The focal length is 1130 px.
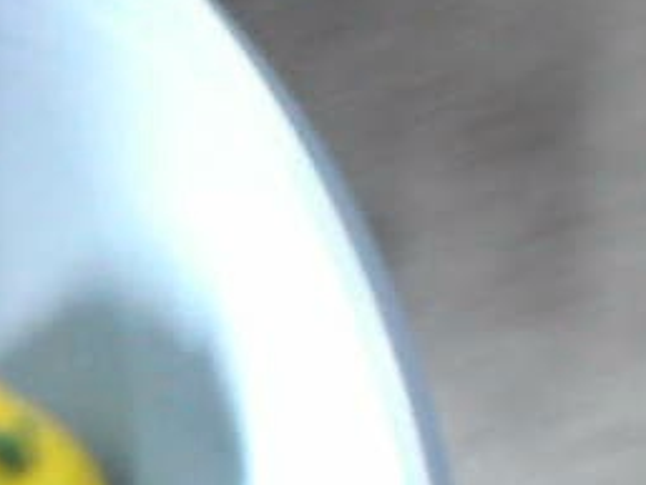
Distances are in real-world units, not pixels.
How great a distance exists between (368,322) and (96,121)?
72 mm

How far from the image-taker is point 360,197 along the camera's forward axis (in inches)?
9.91

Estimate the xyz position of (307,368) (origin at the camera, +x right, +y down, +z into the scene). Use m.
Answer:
(-0.002, 0.017, 0.152)

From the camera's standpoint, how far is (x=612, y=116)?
0.715ft

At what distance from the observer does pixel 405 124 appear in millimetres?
245

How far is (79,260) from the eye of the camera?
17.7 cm

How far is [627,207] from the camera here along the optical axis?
0.708 ft

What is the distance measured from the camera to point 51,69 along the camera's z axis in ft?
0.564

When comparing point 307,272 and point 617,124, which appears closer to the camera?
point 307,272

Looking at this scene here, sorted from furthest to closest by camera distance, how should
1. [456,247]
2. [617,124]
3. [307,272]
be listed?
[456,247] → [617,124] → [307,272]

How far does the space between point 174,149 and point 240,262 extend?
18mm

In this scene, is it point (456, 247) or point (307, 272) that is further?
point (456, 247)

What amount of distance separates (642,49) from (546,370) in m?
0.065

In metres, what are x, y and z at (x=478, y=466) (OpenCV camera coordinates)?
(0.032, 0.047, 0.233)

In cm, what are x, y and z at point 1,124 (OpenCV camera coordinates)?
(-4.8, -1.7, 18.1)

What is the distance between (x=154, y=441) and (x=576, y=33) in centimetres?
11.5

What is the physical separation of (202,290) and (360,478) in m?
0.036

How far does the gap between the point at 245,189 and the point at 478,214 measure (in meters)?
0.091

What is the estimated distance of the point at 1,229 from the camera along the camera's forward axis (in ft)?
0.610

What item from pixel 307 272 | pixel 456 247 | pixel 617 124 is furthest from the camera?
pixel 456 247

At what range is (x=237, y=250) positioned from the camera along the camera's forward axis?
157 millimetres

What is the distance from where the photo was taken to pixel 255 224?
0.154 m
